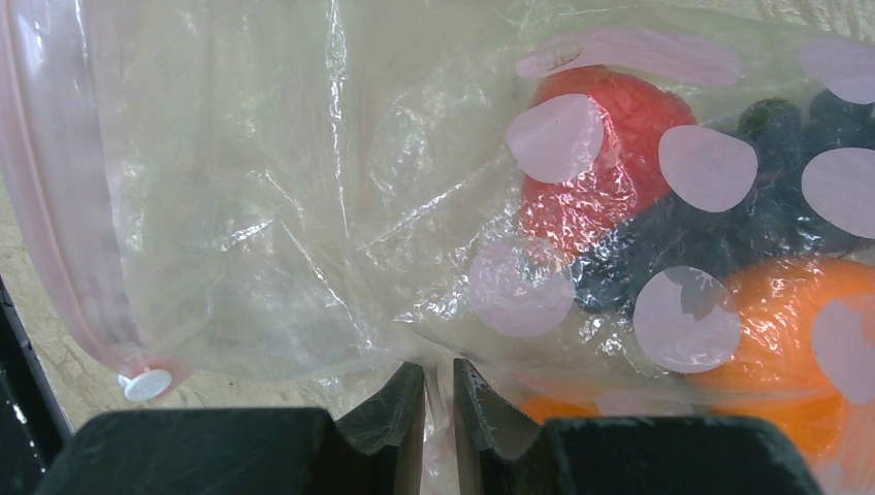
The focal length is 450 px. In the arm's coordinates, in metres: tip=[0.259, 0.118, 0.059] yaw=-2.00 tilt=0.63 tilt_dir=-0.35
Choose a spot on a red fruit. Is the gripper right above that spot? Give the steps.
Red fruit: pixel (619, 155)
Where the gripper would land: (445, 322)
Offset right in the picture ≈ 0.051 m
Offset up in the picture ≈ 0.065 m
Picture right, in the arm's axes = (cos(yaw), sin(yaw)) = (cos(-2.00), sin(-2.00)) = (-0.416, -0.909)
Picture up, in the arm's axes = (-sin(yaw), cos(yaw)) = (0.909, -0.416)
Move = offset right · picture right + offset up · picture up = 0.051 · (-0.416, -0.909) + 0.065 · (0.909, -0.416) = (0.038, -0.073) m
Target = tip + move = (0.259, 0.118) + (0.038, -0.073) = (0.297, 0.045) m
Distance to move = √(0.038² + (-0.073)²) = 0.082 m
Lined up (within 0.02 m)? 0.082 ≥ 0.02, so no
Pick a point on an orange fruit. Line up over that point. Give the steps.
Orange fruit: pixel (784, 309)
Where the gripper would land: (445, 322)
Offset right in the picture ≈ 0.091 m
Offset up in the picture ≈ 0.024 m
Picture right, in the arm's axes = (cos(yaw), sin(yaw)) = (cos(-2.00), sin(-2.00)) = (-0.416, -0.909)
Picture up, in the arm's axes = (-sin(yaw), cos(yaw)) = (0.909, -0.416)
Move = offset right · picture right + offset up · picture up = 0.091 · (-0.416, -0.909) + 0.024 · (0.909, -0.416) = (-0.016, -0.093) m
Target = tip + move = (0.259, 0.118) + (-0.016, -0.093) = (0.243, 0.025) m
Distance to move = √((-0.016)² + (-0.093)²) = 0.094 m
Lined up already (within 0.02 m)? 0.094 ≥ 0.02, so no
